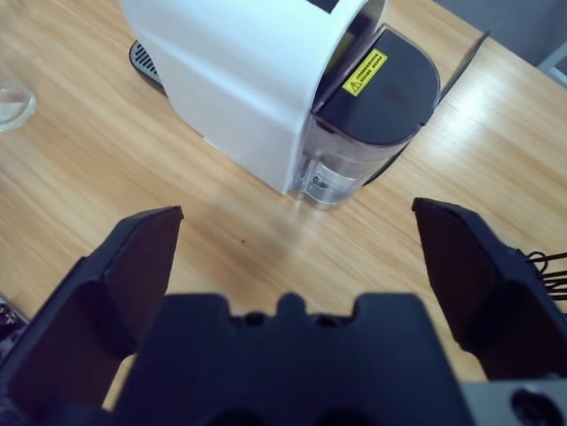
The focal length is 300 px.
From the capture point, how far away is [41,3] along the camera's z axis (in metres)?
0.423

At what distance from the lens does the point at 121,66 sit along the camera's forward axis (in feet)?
1.325

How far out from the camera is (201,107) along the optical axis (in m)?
0.313

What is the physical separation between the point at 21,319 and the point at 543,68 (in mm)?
2008

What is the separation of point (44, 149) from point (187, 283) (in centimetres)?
23.5

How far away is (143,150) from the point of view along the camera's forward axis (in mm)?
371

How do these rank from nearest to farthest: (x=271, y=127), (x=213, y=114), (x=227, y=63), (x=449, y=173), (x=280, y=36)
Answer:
(x=280, y=36) < (x=227, y=63) < (x=271, y=127) < (x=213, y=114) < (x=449, y=173)

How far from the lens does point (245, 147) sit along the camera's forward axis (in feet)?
1.053

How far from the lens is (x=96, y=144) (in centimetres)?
36.8

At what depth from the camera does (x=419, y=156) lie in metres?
0.402

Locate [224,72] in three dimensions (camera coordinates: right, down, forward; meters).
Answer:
(-0.046, -0.109, 0.240)

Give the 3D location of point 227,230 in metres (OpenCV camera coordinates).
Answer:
(-0.065, 0.020, 0.351)

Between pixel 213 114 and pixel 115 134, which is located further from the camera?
pixel 115 134

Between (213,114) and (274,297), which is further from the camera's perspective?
(274,297)

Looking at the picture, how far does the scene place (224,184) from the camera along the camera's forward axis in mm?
367

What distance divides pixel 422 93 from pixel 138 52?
34.2 cm

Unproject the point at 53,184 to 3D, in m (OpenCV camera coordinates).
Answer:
(-0.263, -0.032, 0.350)

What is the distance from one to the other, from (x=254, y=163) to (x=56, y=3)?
382 mm

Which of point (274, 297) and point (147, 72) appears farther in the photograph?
point (147, 72)

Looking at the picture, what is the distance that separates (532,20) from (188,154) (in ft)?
6.895

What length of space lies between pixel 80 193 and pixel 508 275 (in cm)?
40.1

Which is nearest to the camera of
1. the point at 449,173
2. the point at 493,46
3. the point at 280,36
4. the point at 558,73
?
the point at 280,36

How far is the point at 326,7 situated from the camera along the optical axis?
0.569ft
